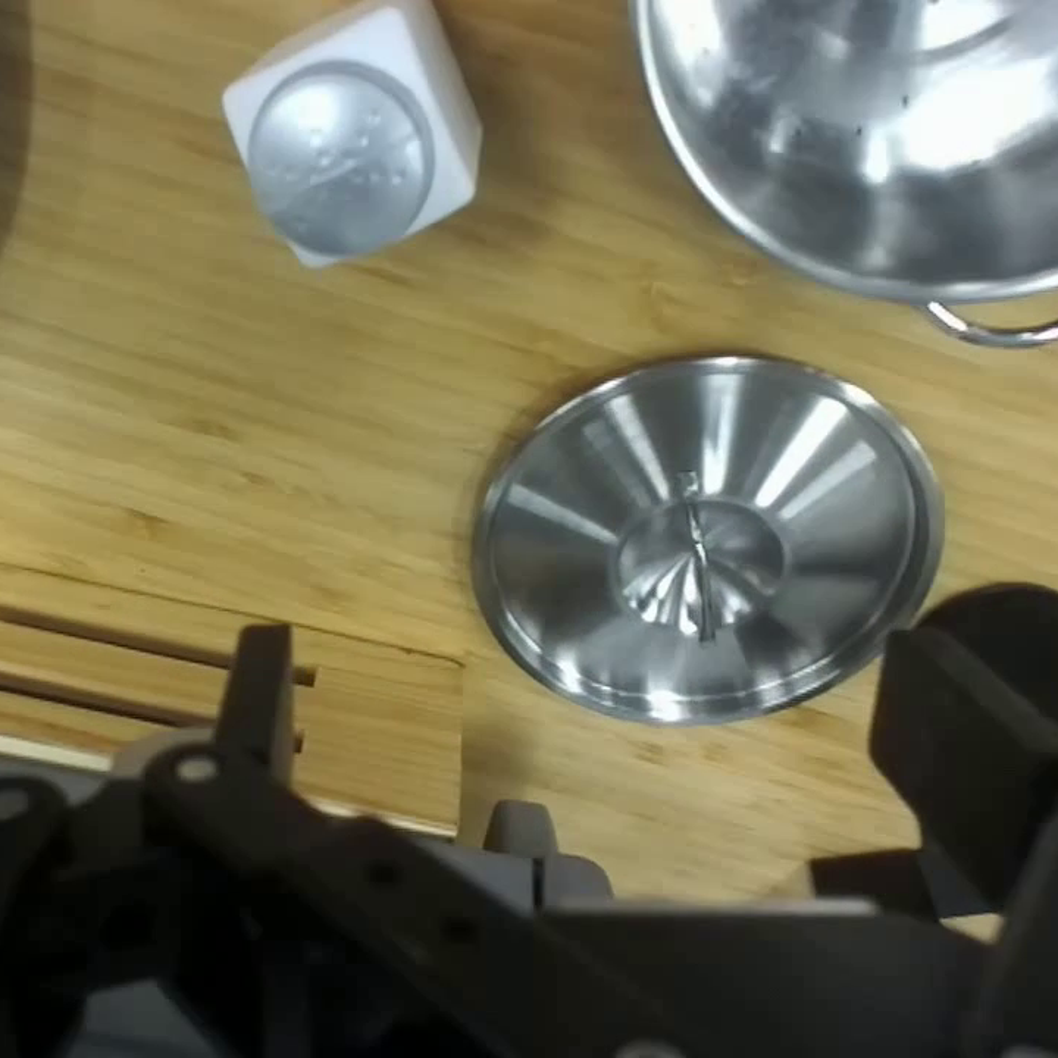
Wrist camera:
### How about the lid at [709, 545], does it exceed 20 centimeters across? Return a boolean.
false

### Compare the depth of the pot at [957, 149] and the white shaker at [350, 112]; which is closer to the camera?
white shaker

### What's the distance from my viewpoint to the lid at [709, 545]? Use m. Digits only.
0.288

